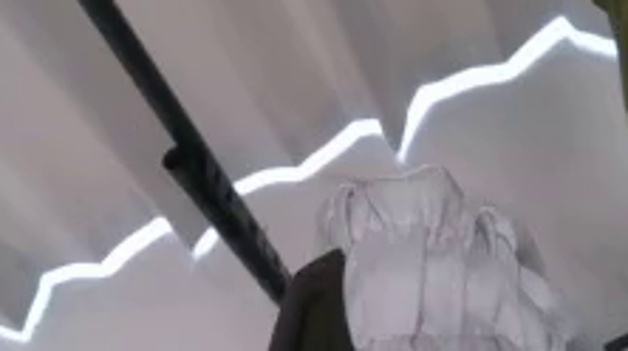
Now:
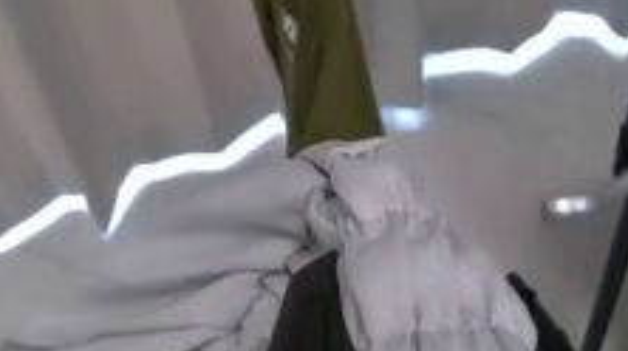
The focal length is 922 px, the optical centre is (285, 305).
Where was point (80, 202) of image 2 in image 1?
[374, 126]
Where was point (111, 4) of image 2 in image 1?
out of view
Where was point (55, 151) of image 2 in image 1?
[348, 78]
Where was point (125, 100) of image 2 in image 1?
[412, 19]
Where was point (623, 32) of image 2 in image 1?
out of view
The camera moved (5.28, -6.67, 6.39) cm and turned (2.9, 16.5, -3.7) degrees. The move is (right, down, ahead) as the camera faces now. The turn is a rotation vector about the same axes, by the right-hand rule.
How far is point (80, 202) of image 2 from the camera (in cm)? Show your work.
Same point in image 1: (374, 126)
Lens distortion: small
Corrected for the turn = (374, 126) rotated by (-2.9, -16.5, 3.7) degrees = (117, 170)
Disparity in x = 117 − 80 = 37 px
Pixels from centre = 117 − 285 = -168 px
Depth = (focal length × move right − pixels from centre × move ahead) ÷ disparity = (922 × 5.28 − (-168) × 6.39) ÷ 37 = (4868.16 − (-1073.52)) ÷ 37 = 5941.68 ÷ 37 = 160.6 cm
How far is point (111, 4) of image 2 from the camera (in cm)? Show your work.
Same point in image 1: out of view, so can't triangulate
Depth ≈ 135.3 cm
